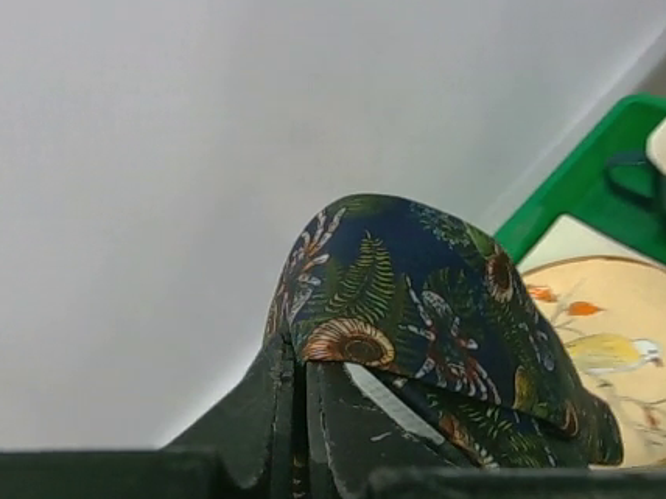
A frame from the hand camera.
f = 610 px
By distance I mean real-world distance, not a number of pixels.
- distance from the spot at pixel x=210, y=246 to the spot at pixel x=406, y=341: 0.337 metres
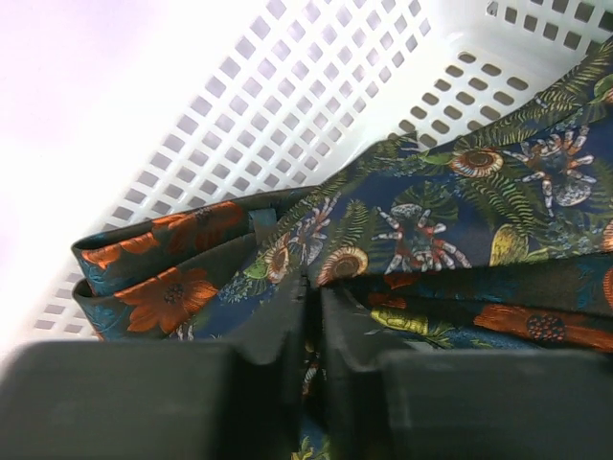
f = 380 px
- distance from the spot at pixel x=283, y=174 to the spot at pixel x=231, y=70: 0.066 metres
